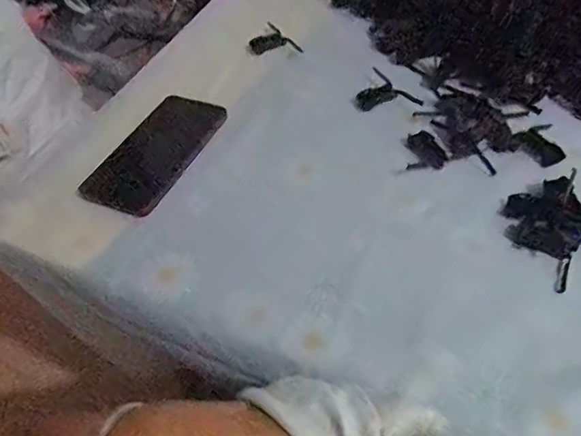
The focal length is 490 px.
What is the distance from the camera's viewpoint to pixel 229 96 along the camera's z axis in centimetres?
55.9

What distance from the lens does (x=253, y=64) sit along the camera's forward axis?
0.609 metres

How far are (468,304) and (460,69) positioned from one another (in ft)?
1.025

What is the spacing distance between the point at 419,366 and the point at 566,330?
118 mm

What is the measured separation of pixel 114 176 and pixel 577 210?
42.9 centimetres

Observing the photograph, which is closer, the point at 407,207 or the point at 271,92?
the point at 407,207

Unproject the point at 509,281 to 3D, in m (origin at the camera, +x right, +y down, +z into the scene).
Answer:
(0.180, 0.052, 0.402)

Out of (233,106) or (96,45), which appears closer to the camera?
(233,106)

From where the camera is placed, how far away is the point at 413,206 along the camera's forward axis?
456mm

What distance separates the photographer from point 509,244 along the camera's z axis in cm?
42.5

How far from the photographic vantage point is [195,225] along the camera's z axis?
0.440 meters

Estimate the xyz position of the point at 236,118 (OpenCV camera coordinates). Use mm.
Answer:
(-60, -108, 534)

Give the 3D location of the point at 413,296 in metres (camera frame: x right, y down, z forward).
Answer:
(0.099, 0.064, 0.394)

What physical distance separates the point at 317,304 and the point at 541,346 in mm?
170

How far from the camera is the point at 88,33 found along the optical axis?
1405 millimetres

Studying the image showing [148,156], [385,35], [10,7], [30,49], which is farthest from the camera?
[10,7]

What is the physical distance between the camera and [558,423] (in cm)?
32.9

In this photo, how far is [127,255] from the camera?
0.419m

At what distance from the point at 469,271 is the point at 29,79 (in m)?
0.909

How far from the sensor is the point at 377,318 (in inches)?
14.99

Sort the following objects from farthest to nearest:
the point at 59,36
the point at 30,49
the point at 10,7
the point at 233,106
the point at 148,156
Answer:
the point at 59,36 > the point at 10,7 > the point at 30,49 > the point at 233,106 > the point at 148,156

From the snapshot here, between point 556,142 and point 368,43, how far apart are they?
26.0 centimetres

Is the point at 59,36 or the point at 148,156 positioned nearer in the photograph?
the point at 148,156
